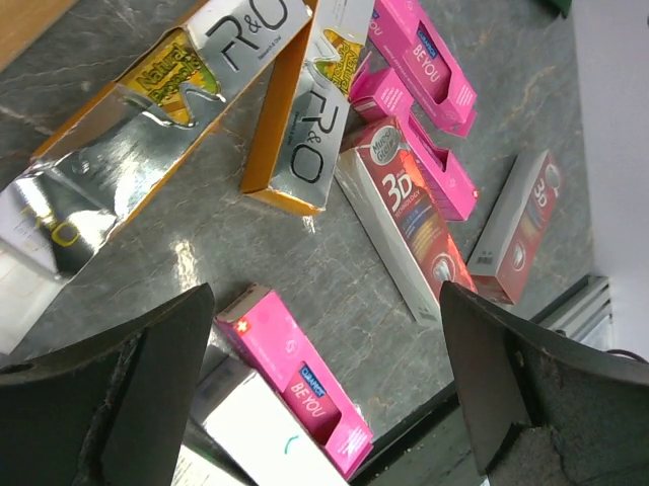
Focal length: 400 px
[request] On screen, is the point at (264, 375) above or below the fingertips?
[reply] below
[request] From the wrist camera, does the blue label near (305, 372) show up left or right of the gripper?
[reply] left
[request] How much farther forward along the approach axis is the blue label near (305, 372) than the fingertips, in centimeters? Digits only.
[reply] 3.0
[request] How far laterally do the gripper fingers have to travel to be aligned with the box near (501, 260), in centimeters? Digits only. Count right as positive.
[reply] 18.5
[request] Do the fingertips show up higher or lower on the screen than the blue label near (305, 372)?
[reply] higher
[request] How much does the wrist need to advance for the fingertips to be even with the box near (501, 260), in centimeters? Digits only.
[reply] 17.5
